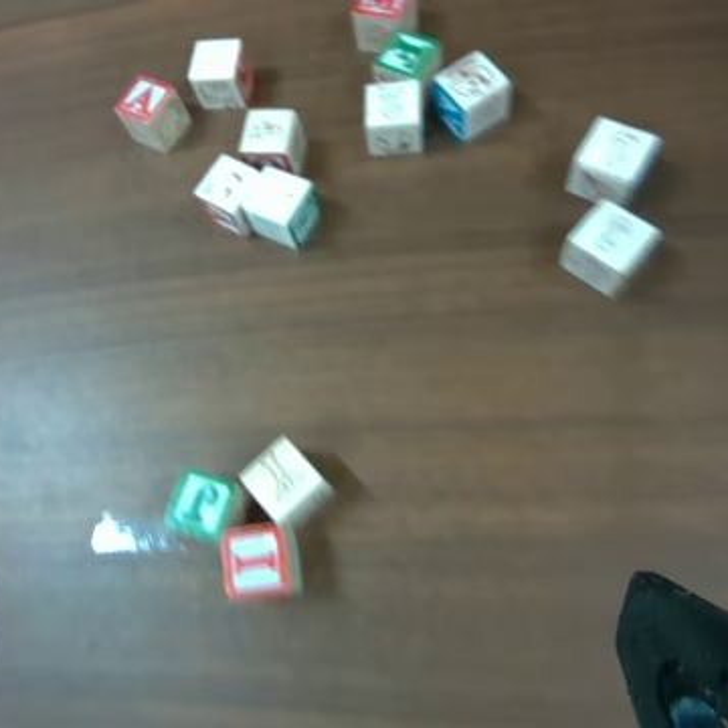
Input: If the robot kept only the right half of the image, would the plain cube at x=613, y=241 still be visible?
Output: Yes.
Input: To lose sight of the red-faced cube at x=154, y=118 as quickly as possible by panning, which way should the camera go, right or left?
Output: Right.
Input: If the image were rotated 180 degrees, which side of the red-faced cube at x=154, y=118 would the plain cube at x=613, y=241 be on, right or left?
Output: Left.
Input: Which way does the green-faced cube at x=209, y=504 travel if it's shoved outward, away from the photo's middle, right or left?
Output: Left.
Input: Which way should I slide the picture under the crop box to centre the green-faced cube at x=209, y=504, right or left?
Output: Right.
